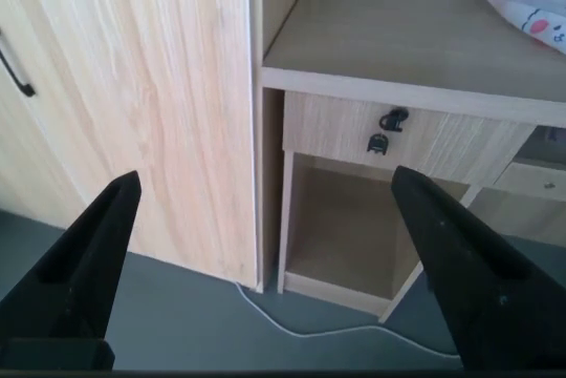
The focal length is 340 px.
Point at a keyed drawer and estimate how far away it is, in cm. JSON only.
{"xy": [459, 147], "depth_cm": 43.0}
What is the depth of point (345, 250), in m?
0.890
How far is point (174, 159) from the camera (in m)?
0.602
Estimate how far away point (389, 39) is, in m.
0.440
